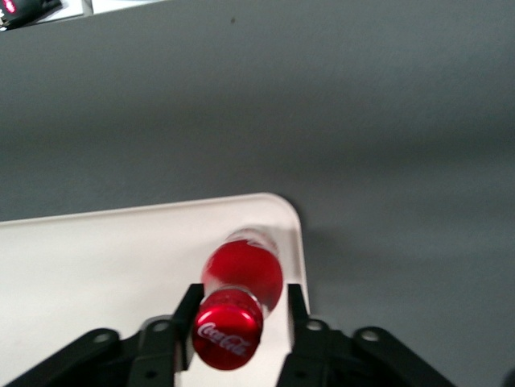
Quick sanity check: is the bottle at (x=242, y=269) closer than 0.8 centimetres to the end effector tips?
No
